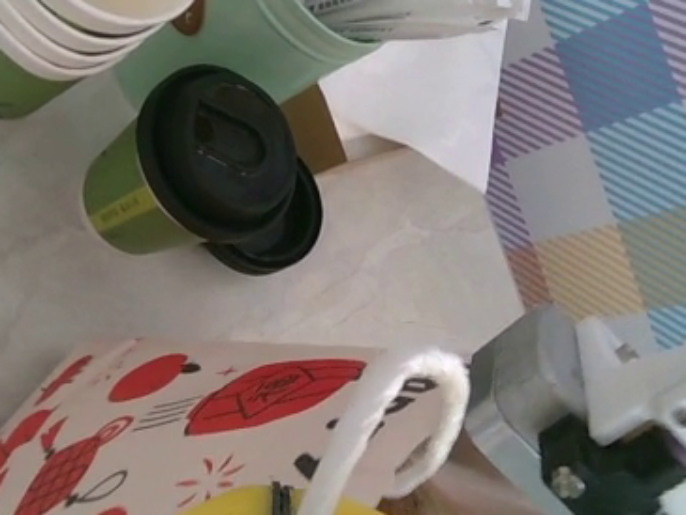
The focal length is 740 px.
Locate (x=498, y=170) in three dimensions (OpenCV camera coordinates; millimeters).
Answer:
(159, -90, 774)

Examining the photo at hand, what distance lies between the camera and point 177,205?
0.339 metres

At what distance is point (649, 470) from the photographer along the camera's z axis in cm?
14.0

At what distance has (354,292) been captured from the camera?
1.843 ft

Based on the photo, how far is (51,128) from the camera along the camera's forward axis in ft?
1.366

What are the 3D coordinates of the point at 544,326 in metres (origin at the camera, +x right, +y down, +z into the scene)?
(0.043, 0.015, 0.165)

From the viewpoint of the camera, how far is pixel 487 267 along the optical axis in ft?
2.248

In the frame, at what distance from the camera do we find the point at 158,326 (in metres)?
0.440

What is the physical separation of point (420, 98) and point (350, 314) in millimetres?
176

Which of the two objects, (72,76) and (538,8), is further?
(538,8)

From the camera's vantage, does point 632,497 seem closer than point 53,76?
Yes

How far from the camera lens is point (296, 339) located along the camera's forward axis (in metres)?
0.512

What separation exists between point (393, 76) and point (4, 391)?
1.196 ft

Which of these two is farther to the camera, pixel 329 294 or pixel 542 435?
pixel 329 294

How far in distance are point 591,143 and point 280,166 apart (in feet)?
1.419

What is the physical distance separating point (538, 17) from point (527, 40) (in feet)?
0.076

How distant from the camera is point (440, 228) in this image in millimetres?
649

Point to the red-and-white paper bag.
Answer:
[121, 455]
